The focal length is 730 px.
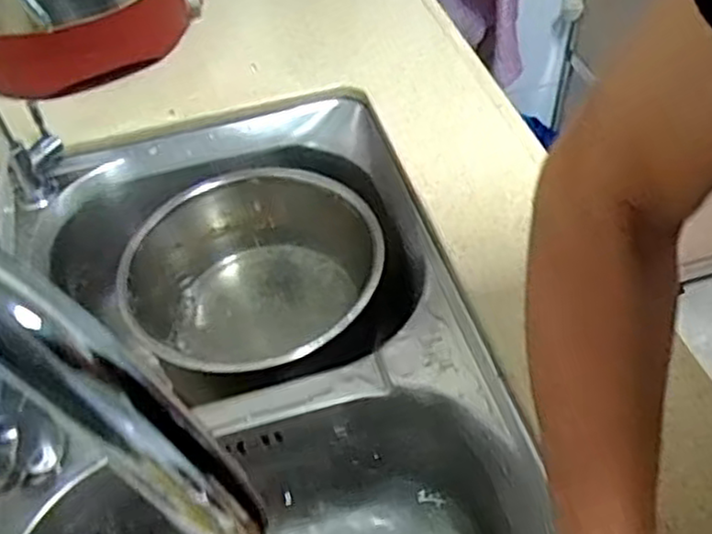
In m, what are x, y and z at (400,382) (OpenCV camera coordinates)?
(0.033, 0.086, 0.544)

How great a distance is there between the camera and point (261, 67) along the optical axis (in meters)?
0.779

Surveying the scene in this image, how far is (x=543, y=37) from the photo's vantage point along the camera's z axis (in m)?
1.429

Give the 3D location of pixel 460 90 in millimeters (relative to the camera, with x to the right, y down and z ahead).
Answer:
(104, -176, 726)

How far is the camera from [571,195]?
342 millimetres

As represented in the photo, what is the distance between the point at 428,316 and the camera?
1.879 feet

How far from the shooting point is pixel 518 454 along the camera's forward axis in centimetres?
50.0

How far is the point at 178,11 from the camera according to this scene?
2.586ft

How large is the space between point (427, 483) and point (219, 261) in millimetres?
322

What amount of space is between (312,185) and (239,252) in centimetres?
10.2

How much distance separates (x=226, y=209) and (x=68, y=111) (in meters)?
0.173

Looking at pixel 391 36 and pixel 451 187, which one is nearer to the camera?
pixel 451 187

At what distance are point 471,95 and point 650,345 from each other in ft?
1.364

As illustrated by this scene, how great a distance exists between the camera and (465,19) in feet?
4.077

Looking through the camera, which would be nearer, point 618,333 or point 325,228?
point 618,333

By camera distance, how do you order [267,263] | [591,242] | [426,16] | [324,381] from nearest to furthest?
[591,242] → [324,381] → [267,263] → [426,16]

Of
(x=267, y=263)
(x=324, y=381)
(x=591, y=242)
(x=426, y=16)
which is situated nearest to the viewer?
(x=591, y=242)

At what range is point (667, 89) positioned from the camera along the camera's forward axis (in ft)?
0.999

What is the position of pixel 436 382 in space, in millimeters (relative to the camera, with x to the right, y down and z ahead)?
(60, 86, 541)

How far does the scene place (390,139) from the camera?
0.696 m

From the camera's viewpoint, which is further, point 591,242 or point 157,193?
point 157,193

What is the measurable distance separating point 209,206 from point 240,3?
285 mm

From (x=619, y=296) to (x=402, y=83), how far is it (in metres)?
0.457
